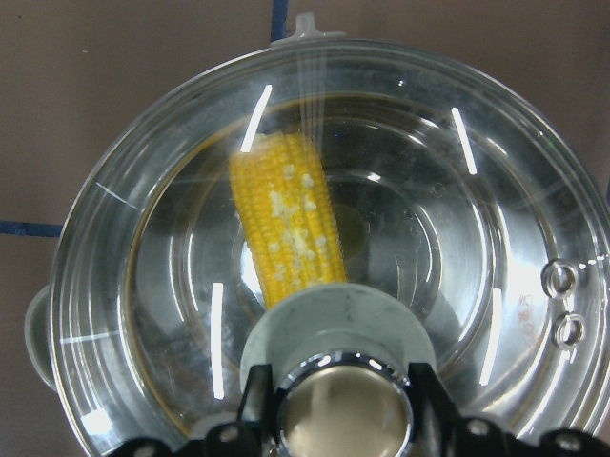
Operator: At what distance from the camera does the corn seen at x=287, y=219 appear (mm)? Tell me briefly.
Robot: The range from the camera to the corn seen at x=287, y=219 is 229 millimetres.
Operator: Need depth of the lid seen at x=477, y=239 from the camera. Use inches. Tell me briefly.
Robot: The distance between the lens and the lid seen at x=477, y=239 is 10.0 inches.
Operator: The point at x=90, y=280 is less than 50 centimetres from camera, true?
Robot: yes
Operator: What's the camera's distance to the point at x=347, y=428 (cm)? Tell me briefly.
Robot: The depth of the point at x=347, y=428 is 13.1 centimetres.
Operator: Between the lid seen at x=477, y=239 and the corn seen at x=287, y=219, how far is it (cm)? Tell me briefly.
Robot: Going straight from the corn seen at x=287, y=219 to the lid seen at x=477, y=239 covers 11.2 centimetres.
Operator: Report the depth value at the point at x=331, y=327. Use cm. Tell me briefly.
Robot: From the lens, the point at x=331, y=327 is about 14.9 centimetres away.
